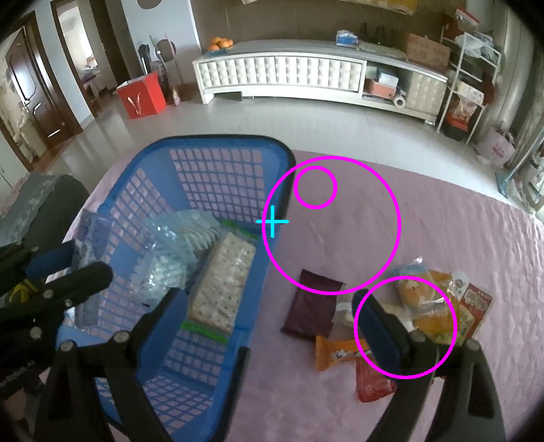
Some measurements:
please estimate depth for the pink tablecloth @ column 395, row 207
The pink tablecloth @ column 395, row 207 has a depth from the camera of 29.4 centimeters.
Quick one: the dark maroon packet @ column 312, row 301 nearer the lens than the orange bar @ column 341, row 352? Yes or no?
No.
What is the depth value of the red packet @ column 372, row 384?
From where the picture was taken, the red packet @ column 372, row 384 is about 16.8 centimeters away.
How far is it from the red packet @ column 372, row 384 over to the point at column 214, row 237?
The real-world distance between the red packet @ column 372, row 384 and the point at column 214, row 237 is approximately 24.6 centimeters.
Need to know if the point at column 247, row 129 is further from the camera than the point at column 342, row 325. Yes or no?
Yes.
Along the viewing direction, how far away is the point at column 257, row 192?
In camera coordinates, the point at column 257, row 192 has a depth of 24.9 centimeters.
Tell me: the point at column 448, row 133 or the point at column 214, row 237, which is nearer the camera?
Weighing the point at column 448, row 133 against the point at column 214, row 237 for camera distance, the nearer is the point at column 214, row 237.
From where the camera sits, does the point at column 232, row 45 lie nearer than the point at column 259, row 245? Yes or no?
No.
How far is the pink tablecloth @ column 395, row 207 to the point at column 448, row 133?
The pink tablecloth @ column 395, row 207 and the point at column 448, row 133 are 143.2 centimeters apart.
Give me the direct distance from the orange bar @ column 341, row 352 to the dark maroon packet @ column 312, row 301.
The straight-line distance between the orange bar @ column 341, row 352 and the dark maroon packet @ column 312, row 301 is 6.7 centimeters.
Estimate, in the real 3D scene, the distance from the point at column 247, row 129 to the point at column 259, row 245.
The point at column 247, row 129 and the point at column 259, row 245 are 119.5 centimeters apart.
